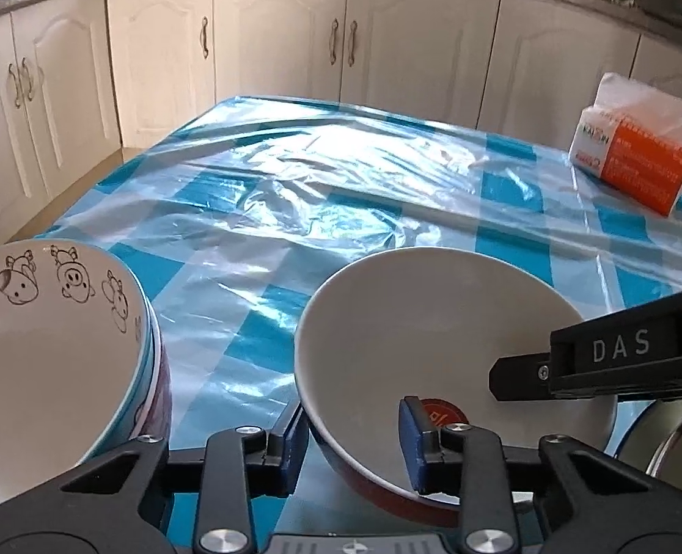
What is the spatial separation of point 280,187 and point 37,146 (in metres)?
1.14

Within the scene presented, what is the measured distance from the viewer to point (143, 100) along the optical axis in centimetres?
130.9

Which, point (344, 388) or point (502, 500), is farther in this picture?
point (344, 388)

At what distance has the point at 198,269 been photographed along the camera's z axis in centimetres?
23.1

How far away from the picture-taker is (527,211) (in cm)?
31.2

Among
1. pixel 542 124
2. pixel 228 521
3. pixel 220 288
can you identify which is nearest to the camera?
pixel 228 521

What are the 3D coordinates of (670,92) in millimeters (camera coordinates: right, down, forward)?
(891, -527, 939)

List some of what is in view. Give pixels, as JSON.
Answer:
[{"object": "cartoon bowl", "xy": [13, 365]}]

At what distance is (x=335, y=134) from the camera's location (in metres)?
0.39

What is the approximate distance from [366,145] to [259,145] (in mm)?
89

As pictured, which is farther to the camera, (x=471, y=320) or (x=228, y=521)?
(x=471, y=320)

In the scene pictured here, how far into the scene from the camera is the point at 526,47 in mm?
1002

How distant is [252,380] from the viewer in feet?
0.59

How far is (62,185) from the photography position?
118.8cm

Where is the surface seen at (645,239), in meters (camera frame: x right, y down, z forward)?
(0.241, -0.034, 0.305)

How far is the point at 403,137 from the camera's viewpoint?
1.298ft

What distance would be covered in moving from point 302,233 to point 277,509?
0.16 m

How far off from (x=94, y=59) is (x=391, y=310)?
144.6cm
